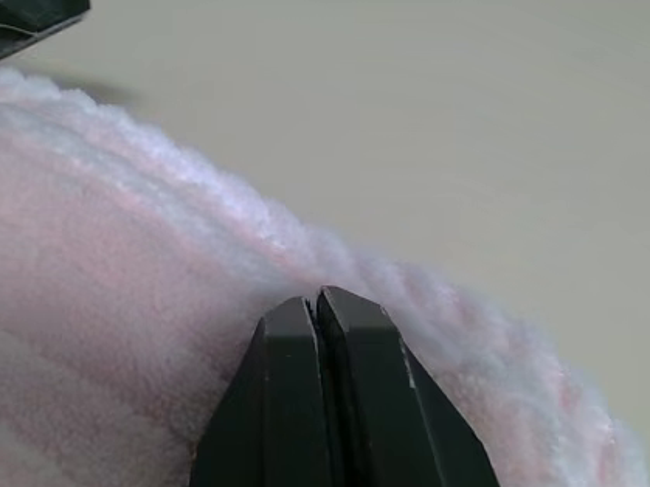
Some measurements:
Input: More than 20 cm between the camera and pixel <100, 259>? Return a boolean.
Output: false
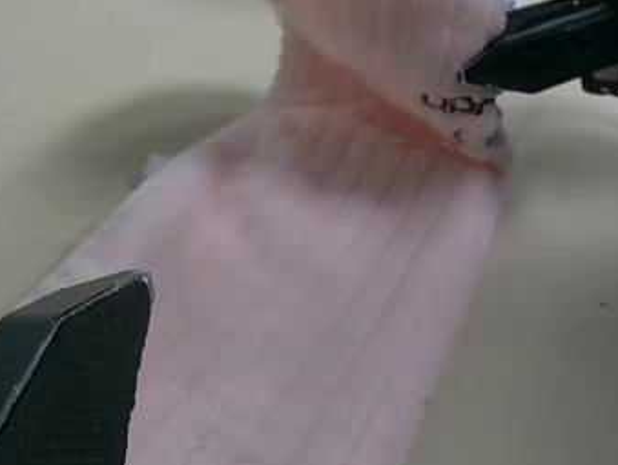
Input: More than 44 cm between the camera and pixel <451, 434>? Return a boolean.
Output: false
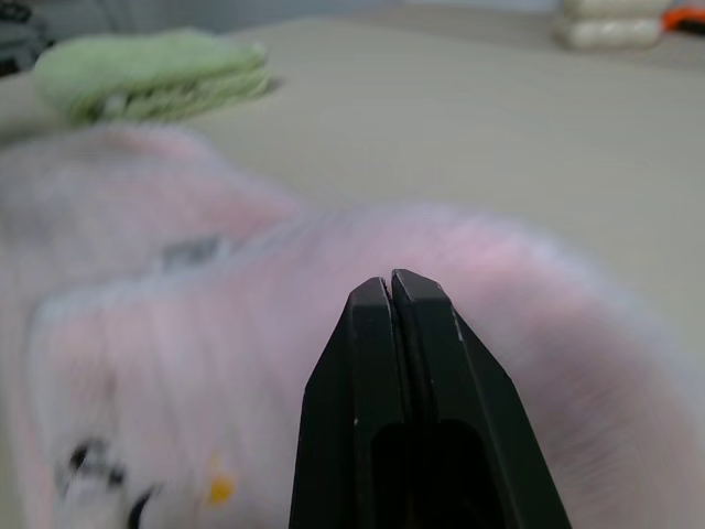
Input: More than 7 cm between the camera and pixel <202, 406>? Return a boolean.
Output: true
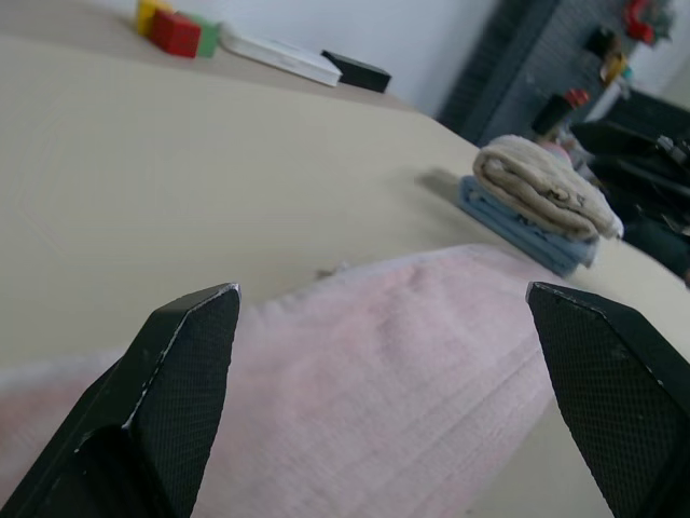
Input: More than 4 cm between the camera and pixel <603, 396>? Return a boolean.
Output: true
